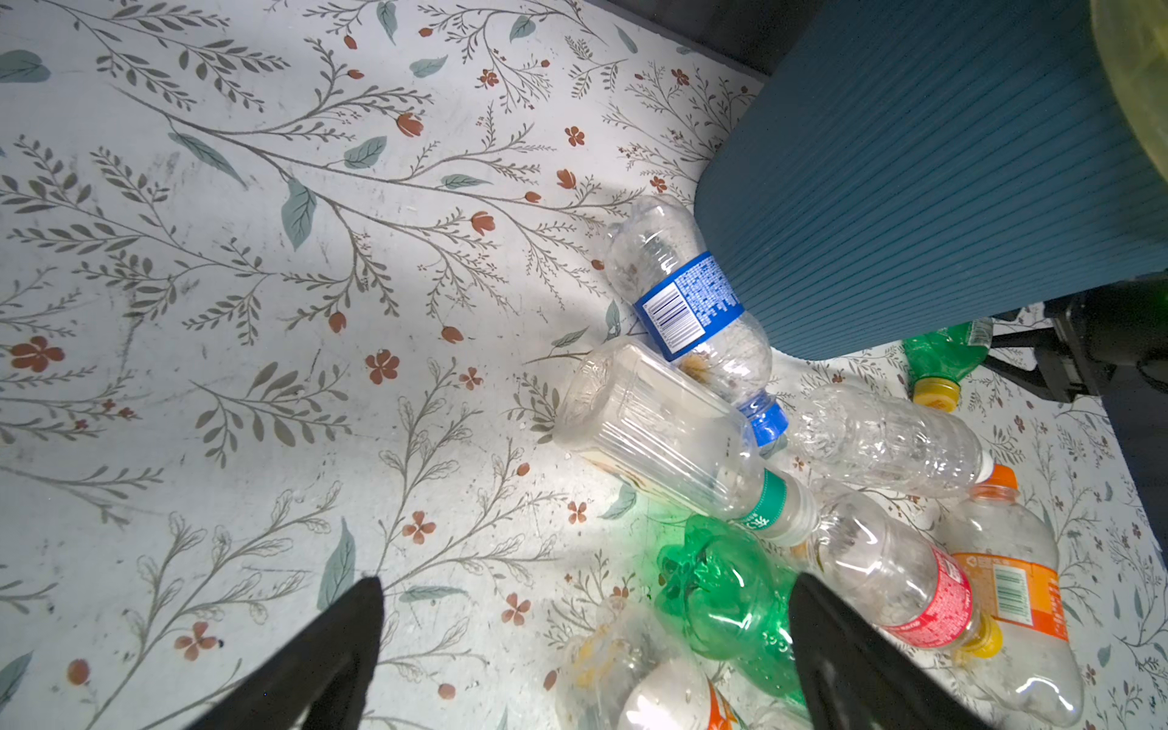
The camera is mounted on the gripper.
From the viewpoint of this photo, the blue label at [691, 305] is 24 cm away.
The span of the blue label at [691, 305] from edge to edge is 5 cm.
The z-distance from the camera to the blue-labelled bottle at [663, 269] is 24 cm.
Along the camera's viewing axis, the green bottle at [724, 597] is 19 cm out.
